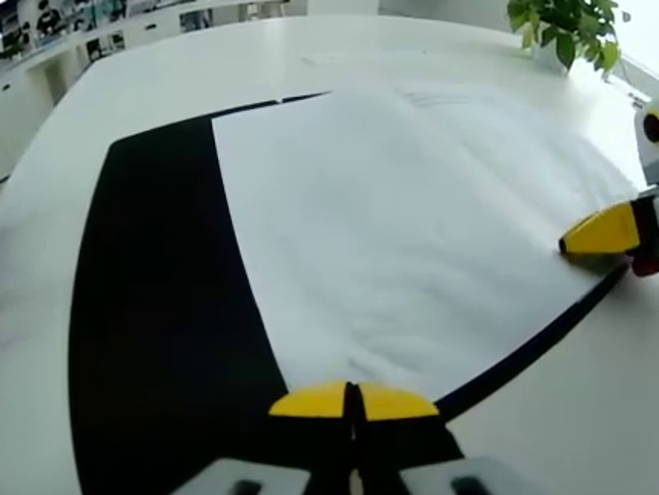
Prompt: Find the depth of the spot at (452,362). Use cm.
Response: 12.8cm

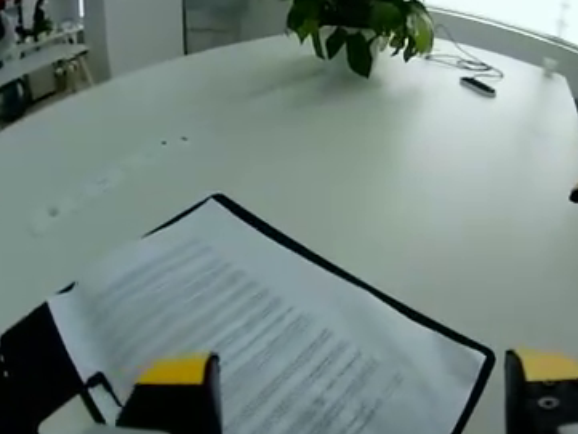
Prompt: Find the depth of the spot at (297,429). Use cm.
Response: 17.4cm

